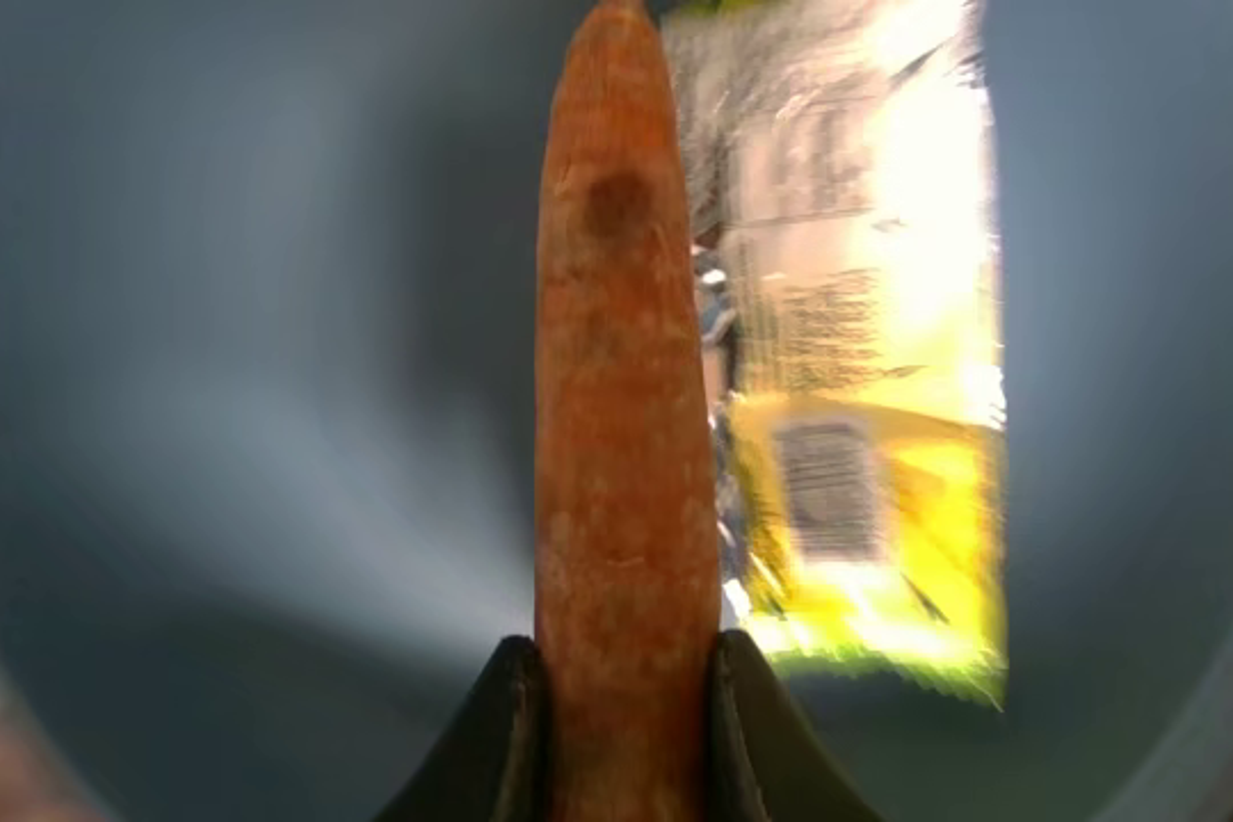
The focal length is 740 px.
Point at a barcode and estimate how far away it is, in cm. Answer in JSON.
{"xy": [823, 448], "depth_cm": 13.1}
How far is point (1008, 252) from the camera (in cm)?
14.0
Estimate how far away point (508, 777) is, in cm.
6.4
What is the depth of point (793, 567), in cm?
13.2
